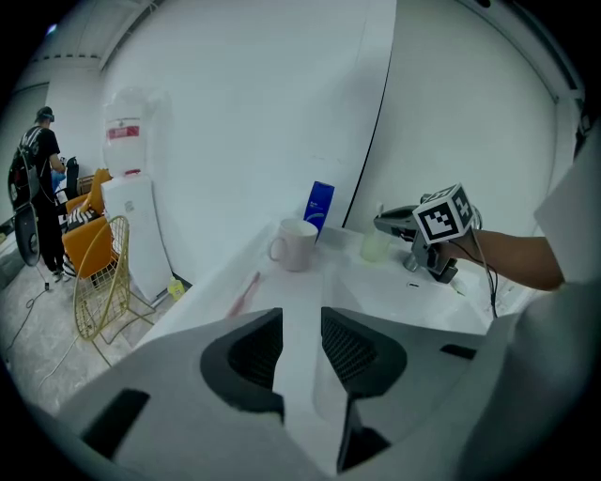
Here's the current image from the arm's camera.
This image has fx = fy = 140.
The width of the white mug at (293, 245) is 8.3 cm.
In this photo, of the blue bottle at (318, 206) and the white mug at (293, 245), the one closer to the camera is the white mug.
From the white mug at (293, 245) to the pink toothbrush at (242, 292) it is 12.4 cm.
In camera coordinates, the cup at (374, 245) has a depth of 35.6 cm.
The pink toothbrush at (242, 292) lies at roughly 22.1 cm from the camera.
